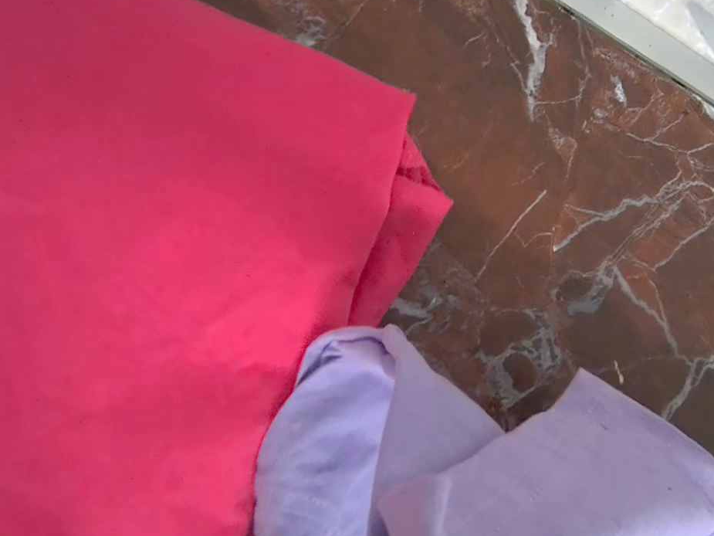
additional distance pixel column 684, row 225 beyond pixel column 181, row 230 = 0.076 m
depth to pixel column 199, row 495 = 0.193 m
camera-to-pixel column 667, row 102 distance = 0.281 m
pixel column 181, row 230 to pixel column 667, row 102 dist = 0.262 m
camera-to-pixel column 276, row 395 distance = 0.202 m
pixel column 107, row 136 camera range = 0.197 m
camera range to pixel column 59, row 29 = 0.199 m
